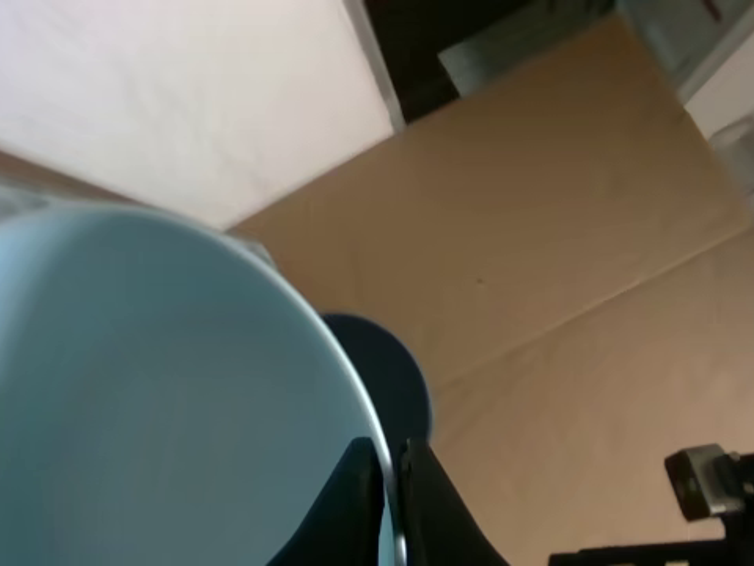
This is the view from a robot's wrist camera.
The sideways correction needed to align the end effector with the light-blue cup is 64 millimeters to the left.
